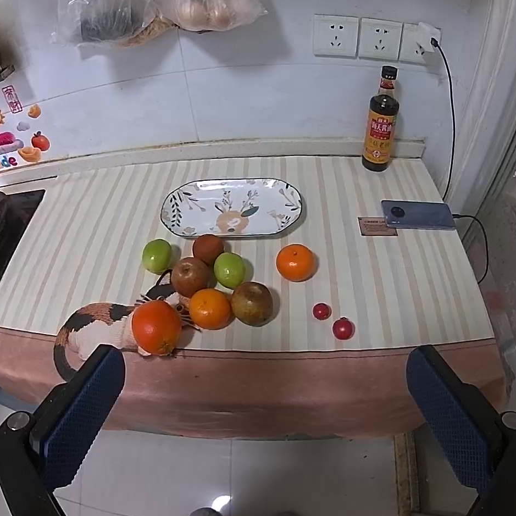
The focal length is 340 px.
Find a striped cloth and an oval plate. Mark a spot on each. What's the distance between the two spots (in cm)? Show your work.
Striped cloth: at (406, 289), depth ≈ 54.1 cm
Oval plate: at (256, 205), depth ≈ 67.1 cm
Difference in the image plane ≈ 30.0 cm
Depth difference = 67.1 − 54.1 = 13.0 cm
Straight-line distance = √(difference in the image plane² + depth difference²) = √(30.0² + 13.0²) = 32.7 cm
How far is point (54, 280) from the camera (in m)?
0.585
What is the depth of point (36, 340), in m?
0.504
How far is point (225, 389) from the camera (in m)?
0.455
